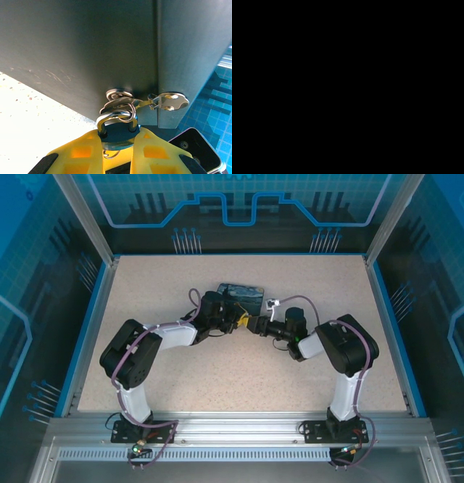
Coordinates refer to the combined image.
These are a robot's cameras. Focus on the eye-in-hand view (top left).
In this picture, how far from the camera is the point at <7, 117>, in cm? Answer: The camera sees the point at <7, 117> at a depth of 11.5 cm.
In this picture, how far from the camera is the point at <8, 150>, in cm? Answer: The camera sees the point at <8, 150> at a depth of 12.6 cm.
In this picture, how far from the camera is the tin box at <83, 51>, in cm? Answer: The camera sees the tin box at <83, 51> at a depth of 4.3 cm.
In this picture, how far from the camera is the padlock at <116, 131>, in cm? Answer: The camera sees the padlock at <116, 131> at a depth of 7.9 cm.
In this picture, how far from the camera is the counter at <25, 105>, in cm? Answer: The camera sees the counter at <25, 105> at a depth of 12.5 cm.
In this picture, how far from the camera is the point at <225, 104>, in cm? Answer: The camera sees the point at <225, 104> at a depth of 58.2 cm.
